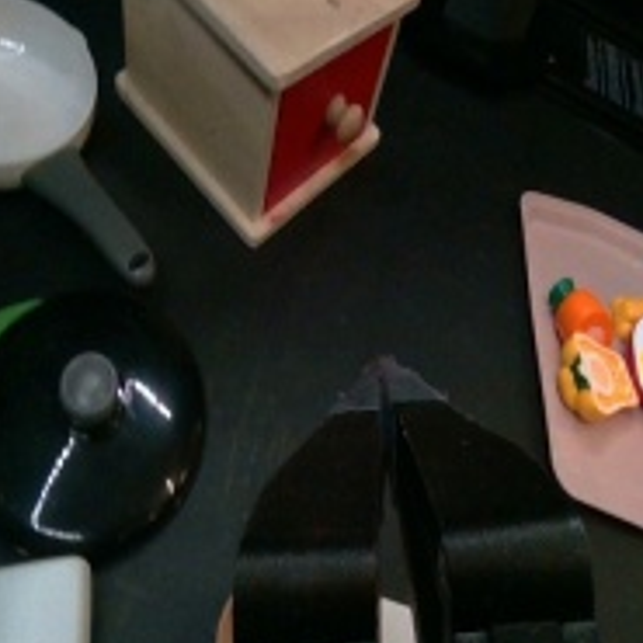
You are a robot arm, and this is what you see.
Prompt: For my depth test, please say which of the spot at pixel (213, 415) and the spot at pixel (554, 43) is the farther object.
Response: spot at pixel (554, 43)

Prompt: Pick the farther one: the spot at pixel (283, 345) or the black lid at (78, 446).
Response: spot at pixel (283, 345)

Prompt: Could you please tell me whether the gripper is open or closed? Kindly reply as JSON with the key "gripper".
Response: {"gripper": "closed"}

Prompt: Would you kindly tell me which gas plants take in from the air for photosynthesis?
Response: Carbon dioxide

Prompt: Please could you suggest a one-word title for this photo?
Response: Tabletop

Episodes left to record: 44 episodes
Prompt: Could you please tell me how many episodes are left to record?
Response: 44 episodes

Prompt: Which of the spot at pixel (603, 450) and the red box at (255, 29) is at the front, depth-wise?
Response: red box at (255, 29)

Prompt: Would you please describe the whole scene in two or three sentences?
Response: A black gripper points over a dark surface. Around it are a black lid with a grey knob, a light pan with a grey handle, and a wooden box with a red front and a round wooden knob. On the right, a pink tray holds some colourful toy food pieces.

